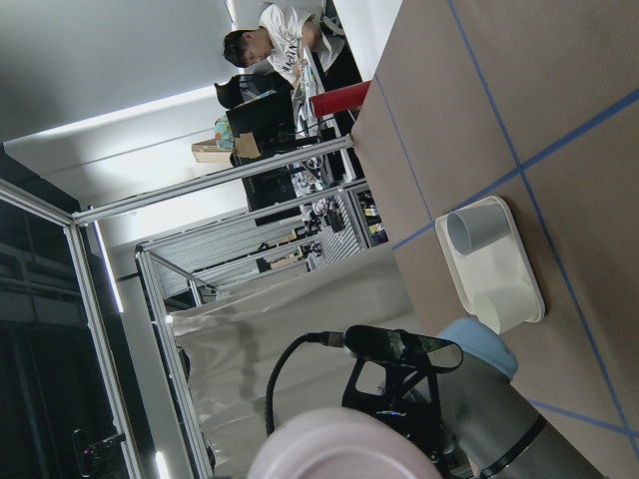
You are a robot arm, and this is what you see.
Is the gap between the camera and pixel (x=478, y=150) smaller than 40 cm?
no

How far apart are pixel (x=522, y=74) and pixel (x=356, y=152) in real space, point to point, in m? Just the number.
0.924

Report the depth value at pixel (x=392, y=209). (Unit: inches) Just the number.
53.1

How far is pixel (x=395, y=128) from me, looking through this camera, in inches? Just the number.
44.3

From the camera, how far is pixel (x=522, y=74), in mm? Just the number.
618

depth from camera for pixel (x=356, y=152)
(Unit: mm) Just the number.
1527

